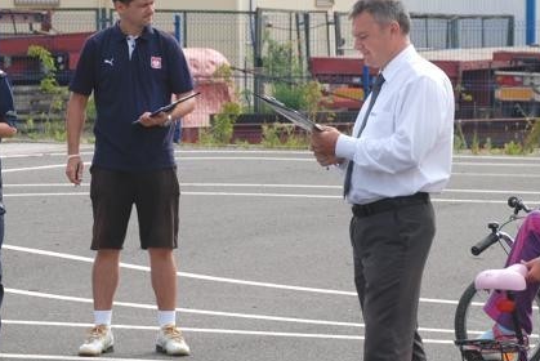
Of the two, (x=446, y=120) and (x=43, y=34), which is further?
(x=43, y=34)

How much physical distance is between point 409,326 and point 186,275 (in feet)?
29.5

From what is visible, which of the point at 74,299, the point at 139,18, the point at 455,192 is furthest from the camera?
the point at 455,192

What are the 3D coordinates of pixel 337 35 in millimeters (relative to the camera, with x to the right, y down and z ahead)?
(1327, -2872, 49002)

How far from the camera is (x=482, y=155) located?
35.9 metres

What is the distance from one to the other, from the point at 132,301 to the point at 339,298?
4.67 feet

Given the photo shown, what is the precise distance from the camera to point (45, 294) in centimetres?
1721

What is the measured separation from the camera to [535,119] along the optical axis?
37.5 metres

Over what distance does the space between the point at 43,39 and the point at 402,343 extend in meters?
36.5

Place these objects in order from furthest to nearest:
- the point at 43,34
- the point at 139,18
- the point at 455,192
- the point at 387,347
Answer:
the point at 43,34 > the point at 455,192 > the point at 139,18 > the point at 387,347

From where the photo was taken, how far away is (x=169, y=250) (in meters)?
13.7

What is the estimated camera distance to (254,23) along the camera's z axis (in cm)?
4673

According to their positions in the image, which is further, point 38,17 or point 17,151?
point 38,17

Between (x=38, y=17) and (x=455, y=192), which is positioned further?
(x=38, y=17)

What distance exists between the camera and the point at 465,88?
4030 cm

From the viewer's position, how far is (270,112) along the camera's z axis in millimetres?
41011

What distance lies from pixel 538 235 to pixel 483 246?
3083 mm

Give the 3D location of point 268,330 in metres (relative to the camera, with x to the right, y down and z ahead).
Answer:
(-0.01, 0.92, 15.11)

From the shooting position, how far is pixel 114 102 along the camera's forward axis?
13.4 metres

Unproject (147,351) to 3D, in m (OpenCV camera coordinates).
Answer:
(-0.69, 0.96, 14.00)

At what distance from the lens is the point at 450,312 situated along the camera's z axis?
16.1 meters

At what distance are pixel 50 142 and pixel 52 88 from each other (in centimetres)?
173

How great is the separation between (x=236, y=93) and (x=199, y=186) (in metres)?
12.0
